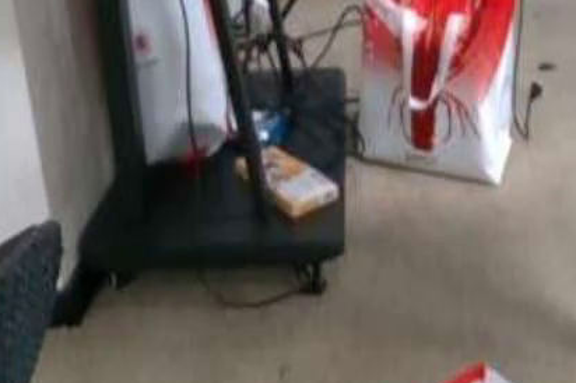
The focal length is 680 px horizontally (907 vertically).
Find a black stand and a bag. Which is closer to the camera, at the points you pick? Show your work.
Black stand: pixel (172, 214), depth ≈ 108.0 cm
Bag: pixel (438, 46), depth ≈ 119.7 cm
Comparison: 108.0 < 119.7
Answer: black stand
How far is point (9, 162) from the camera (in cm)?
92.5
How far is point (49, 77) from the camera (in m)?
0.940
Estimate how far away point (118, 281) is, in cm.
108.0
